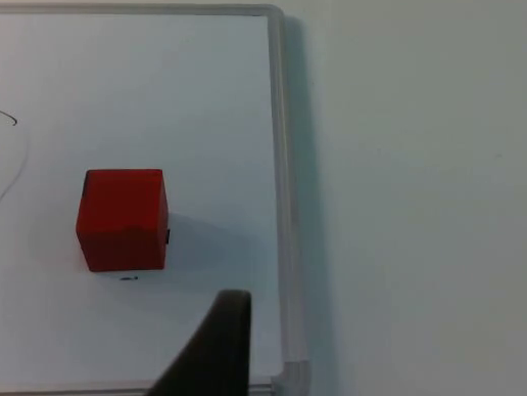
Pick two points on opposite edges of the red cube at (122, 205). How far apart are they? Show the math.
True span ≈ 6.7 cm
Edges: (122, 169), (122, 270)
Span in pixels = 270 − 169 = 101 px
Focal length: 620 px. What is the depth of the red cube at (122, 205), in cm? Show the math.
Depth = focal length × true span ÷ span in pixels = 620 × 6.7 ÷ 101 = 41.1 cm
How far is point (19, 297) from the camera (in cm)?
40.5
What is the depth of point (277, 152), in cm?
49.5
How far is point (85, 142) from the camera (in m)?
0.495
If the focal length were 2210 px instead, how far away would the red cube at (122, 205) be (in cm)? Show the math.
Depth = focal length × true span ÷ span in pixels = 2210 × 6.7 ÷ 101 = 146.6 cm
